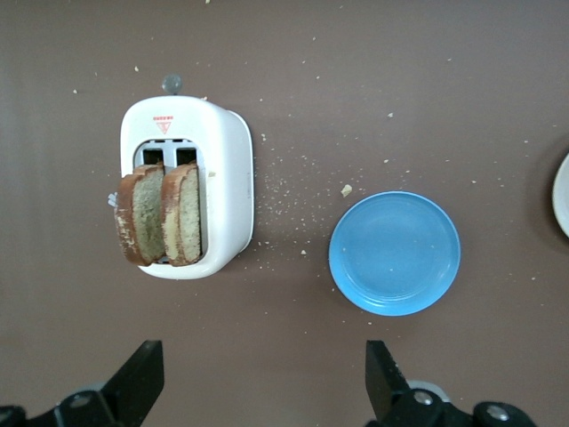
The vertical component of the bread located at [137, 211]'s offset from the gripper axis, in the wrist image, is 5.2 centimeters up.
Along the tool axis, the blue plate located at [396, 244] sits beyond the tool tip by 38.2 centimeters.
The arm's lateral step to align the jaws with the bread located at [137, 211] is 14.5 centimeters to the left.
